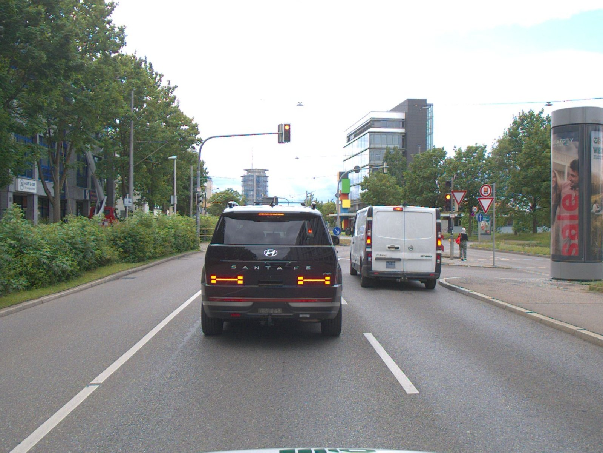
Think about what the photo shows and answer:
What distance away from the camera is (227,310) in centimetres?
736

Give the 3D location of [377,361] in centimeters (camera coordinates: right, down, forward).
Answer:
(87, 148, 704)

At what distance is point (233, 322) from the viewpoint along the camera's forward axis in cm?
813

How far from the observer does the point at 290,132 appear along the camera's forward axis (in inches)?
1254

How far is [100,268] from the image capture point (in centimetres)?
1873

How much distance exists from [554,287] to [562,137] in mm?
4995

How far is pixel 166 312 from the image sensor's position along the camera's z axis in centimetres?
1063

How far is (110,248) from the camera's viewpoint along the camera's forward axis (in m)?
20.3

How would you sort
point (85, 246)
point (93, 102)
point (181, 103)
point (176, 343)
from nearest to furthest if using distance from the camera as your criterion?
point (176, 343) → point (85, 246) → point (93, 102) → point (181, 103)

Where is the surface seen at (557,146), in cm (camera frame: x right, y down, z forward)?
(763, -228, 1820)

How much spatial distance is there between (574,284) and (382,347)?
1090cm

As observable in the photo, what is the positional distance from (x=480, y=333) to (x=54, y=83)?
2185 centimetres

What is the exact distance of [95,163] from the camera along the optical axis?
154ft

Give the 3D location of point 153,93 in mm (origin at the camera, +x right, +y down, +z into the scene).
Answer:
(-11761, -10108, 48371)

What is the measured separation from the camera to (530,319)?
10.1 meters

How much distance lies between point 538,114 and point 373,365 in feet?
220

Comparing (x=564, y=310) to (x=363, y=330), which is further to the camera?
(x=564, y=310)

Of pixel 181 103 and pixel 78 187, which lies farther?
pixel 181 103

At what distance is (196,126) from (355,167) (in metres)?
18.4

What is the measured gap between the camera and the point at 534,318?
404 inches

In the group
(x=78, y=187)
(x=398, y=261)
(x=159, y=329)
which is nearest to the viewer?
(x=159, y=329)

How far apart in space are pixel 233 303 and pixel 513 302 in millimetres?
6632

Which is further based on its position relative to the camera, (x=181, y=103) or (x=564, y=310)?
(x=181, y=103)
